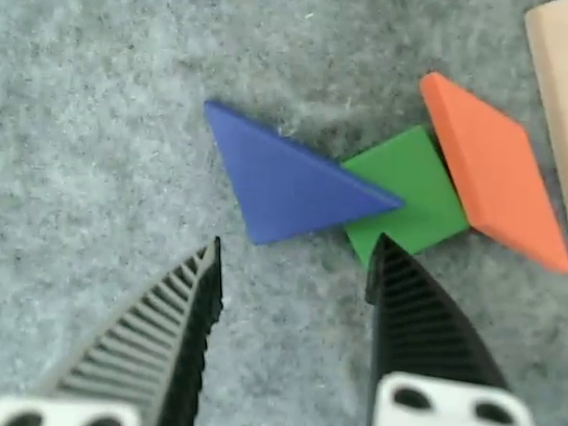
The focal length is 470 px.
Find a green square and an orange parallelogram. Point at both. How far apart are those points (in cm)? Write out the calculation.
Green square: at (409, 204), depth ≈ 14.5 cm
Orange parallelogram: at (493, 182), depth ≈ 13.9 cm
Gap across the image ≈ 2.3 cm
Depth gap = 14.5 - 13.9 = 0.6 cm
Straight-line distance = √(gap across the image² + depth gap²) = √(2.3² + 0.6²) = 2.4 cm
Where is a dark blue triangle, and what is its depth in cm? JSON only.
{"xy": [284, 182], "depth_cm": 14.1}
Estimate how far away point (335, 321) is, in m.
0.160
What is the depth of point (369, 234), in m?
0.147
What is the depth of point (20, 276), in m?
0.162
